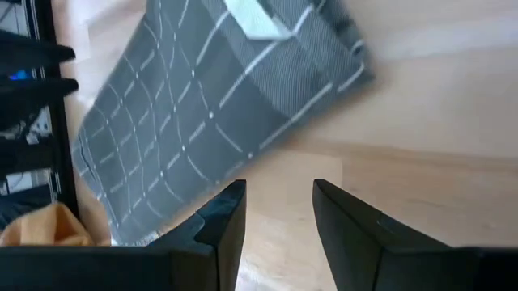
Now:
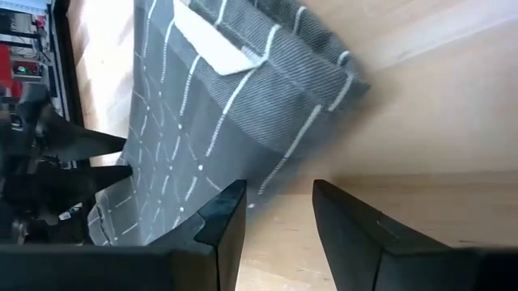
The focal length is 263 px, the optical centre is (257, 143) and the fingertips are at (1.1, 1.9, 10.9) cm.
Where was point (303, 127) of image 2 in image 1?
[312, 98]
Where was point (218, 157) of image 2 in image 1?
[231, 110]
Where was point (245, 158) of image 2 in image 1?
[257, 116]
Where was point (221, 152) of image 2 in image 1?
[234, 107]
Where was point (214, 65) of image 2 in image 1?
[243, 25]
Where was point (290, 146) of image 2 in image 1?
[298, 113]
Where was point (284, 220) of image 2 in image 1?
[274, 169]
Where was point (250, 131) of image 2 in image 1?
[267, 94]
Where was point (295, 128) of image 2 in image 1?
[305, 98]
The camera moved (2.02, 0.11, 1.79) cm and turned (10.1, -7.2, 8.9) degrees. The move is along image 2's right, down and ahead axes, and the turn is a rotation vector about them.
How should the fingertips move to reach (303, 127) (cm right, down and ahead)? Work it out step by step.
Match in image 1: (312, 98)
Lens distortion: small
Without the rotation = (312, 98) rotated by (-10.1, 7.2, -8.9) degrees = (342, 133)
Shift in x = 342 - 303 = 39 px
Pixels from centre = 342 - 257 = 85 px
Depth = (focal length * move right - pixels from centre * move ahead) / shift = (263 * 2.02 - 85 * 1.79) / 39 = (531.26 - 152.15) / 39 = 379.11 / 39 = 9.7 cm
Right of the camera = (x - centre x) * depth / focal length = (303 - 257) * 9.7 / 263 = 1.7 cm
Down from the camera = (y - centre y) * depth / focal length = (127 - 143) * 9.7 / 263 = -0.6 cm
Offset = (right, down, depth) - fingertips = (1.7, -0.6, 9.7) - (1.1, 1.9, 10.9) = (0.6, -2.5, -1.2) cm
Between the fingers? no
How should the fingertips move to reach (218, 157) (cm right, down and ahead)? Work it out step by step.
Match in image 1: (231, 110)
Lens distortion: small
Without the rotation = (231, 110) rotated by (-10.1, 7.2, -8.9) degrees = (263, 158)
Shift in x = 263 - 218 = 45 px
Pixels from centre = 263 - 257 = 6 px
Depth = (focal length * move right - pixels from centre * move ahead) / shift = (263 * 2.02 - 6 * 1.79) / 45 = (531.26 - 10.74) / 45 = 520.52 / 45 = 11.6 cm
Right of the camera = (x - centre x) * depth / focal length = (218 - 257) * 11.6 / 263 = -1.7 cm
Down from the camera = (y - centre y) * depth / focal length = (157 - 143) * 11.6 / 263 = 0.6 cm
Offset = (right, down, depth) - fingertips = (-1.7, 0.6, 11.6) - (1.1, 1.9, 10.9) = (-2.8, -1.3, 0.7) cm
Between the fingers? maybe
